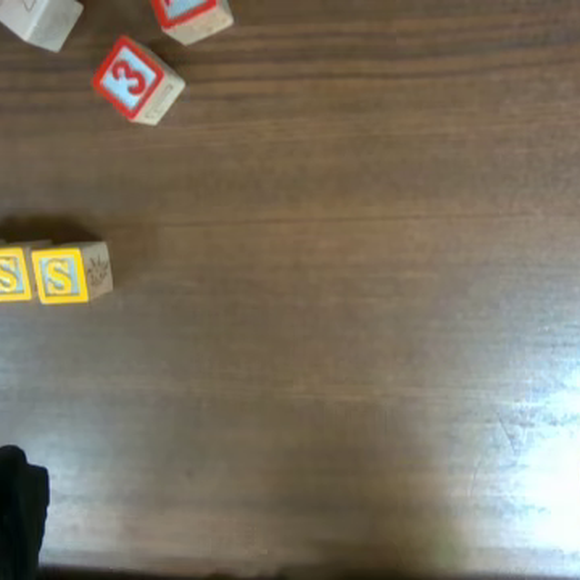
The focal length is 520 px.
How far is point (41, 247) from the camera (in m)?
0.312
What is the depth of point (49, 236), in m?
0.322
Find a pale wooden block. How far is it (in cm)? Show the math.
Position in the image: (137, 81)
Edge pixels: (118, 109), (157, 56)
Apparent size = sqrt((157 - 118)**2 + (109 - 56)**2) = 66 px
Physical size ~ 3.3 cm
Distance = focal length * physical size / apparent size = 520 * 3.3 / 66 = 26.0 cm
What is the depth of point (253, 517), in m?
0.345
